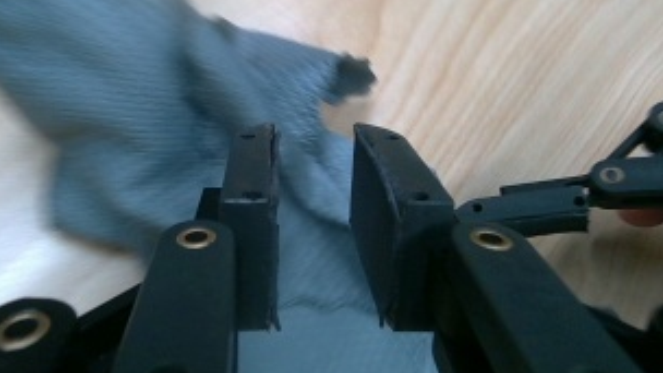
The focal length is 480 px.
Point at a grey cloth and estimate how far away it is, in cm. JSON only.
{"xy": [134, 127], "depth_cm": 13.5}
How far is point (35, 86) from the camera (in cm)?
13.0
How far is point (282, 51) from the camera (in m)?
0.164
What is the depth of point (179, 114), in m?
0.134
